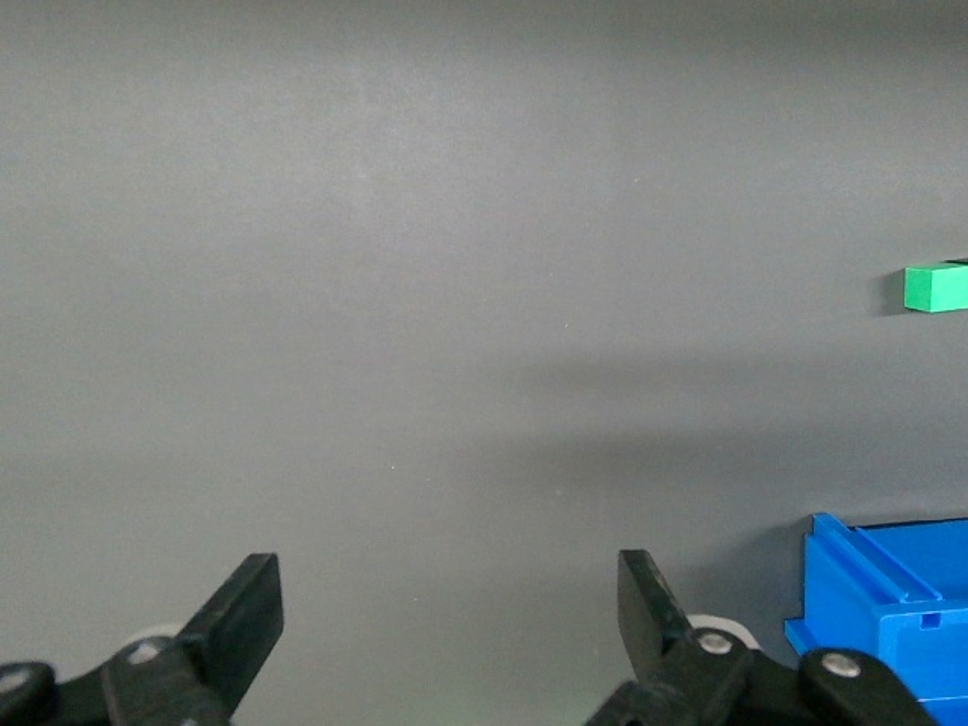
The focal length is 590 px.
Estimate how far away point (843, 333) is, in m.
0.523
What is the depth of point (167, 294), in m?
0.524
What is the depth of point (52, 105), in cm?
49.0
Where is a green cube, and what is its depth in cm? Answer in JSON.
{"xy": [938, 289], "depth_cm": 48.6}
